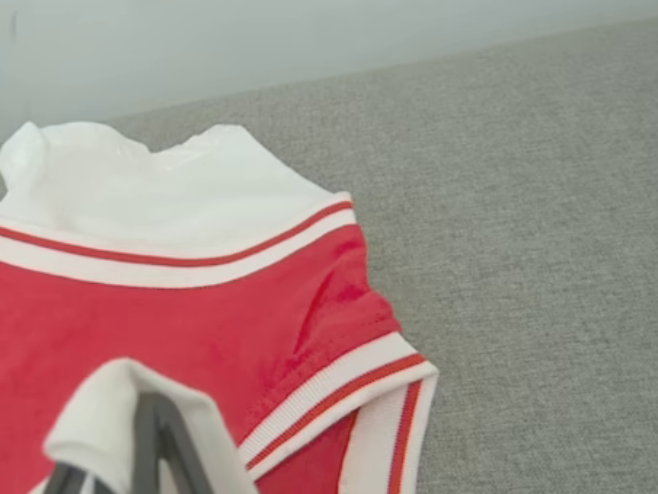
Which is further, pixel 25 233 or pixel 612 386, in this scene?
pixel 25 233

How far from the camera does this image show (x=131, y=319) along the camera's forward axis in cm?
25.7

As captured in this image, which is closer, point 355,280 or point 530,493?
point 530,493

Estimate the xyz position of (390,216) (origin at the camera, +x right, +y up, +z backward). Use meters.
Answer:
(0.023, 0.011, -0.308)

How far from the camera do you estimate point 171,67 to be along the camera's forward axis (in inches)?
21.38

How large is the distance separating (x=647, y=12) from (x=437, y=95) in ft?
0.874

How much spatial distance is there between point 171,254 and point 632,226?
0.169 metres

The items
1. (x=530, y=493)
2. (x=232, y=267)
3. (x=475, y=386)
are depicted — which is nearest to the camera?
(x=530, y=493)

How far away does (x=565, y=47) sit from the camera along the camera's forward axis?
420 mm

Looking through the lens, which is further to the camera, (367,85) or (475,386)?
(367,85)

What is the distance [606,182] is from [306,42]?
29.0 centimetres

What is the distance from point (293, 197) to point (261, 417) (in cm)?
9.9

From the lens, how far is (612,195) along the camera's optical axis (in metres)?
0.312

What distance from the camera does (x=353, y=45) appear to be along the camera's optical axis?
1.836ft

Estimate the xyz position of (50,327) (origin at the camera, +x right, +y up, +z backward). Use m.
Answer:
(-0.104, -0.028, -0.257)

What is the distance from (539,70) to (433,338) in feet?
0.620

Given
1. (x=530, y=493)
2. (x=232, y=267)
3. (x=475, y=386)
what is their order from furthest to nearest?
(x=232, y=267) → (x=475, y=386) → (x=530, y=493)

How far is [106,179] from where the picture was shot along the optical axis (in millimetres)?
311

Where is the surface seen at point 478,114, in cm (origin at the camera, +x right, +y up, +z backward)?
(6.4, 5.7, -36.5)

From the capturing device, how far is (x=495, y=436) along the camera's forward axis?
0.230 metres

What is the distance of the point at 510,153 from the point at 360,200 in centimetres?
6.7

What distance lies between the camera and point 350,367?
227 mm

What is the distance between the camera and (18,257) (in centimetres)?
27.7
